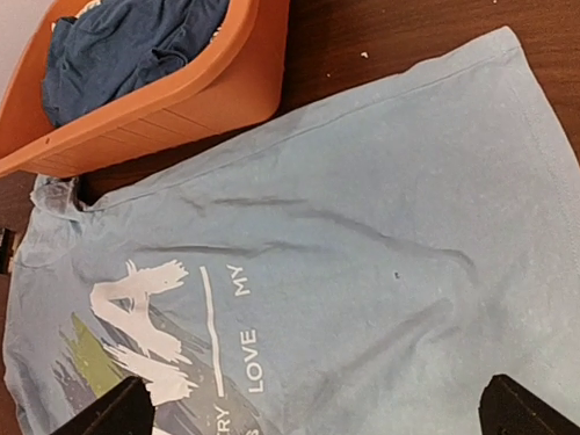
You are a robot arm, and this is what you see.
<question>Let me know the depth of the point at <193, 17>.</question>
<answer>around 309mm</answer>
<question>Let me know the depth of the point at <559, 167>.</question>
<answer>around 192mm</answer>
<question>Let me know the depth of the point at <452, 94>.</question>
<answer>around 232mm</answer>
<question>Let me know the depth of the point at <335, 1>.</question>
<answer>around 310mm</answer>
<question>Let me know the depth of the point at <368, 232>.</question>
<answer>around 239mm</answer>
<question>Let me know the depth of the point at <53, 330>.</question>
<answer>around 360mm</answer>
